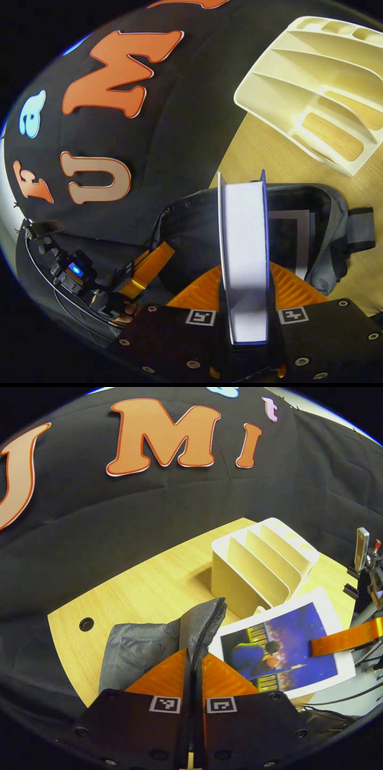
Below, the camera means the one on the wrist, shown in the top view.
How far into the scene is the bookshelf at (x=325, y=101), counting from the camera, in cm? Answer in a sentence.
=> It's roughly 23.9 cm from the lens.
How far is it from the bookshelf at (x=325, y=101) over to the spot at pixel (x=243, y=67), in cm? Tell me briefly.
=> About 31.6 cm.
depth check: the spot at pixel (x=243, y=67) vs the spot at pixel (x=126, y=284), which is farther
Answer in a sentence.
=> My answer is the spot at pixel (x=243, y=67).
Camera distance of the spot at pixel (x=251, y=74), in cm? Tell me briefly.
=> 24.8 cm or so.
